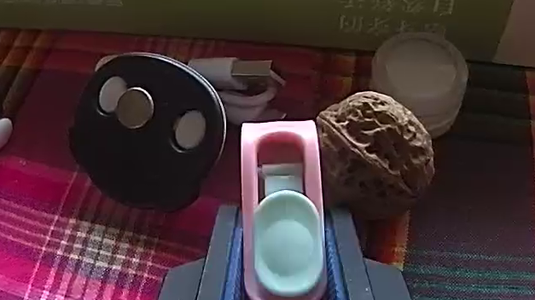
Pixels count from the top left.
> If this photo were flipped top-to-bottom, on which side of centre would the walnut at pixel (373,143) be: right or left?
right
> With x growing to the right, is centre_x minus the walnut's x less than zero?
yes
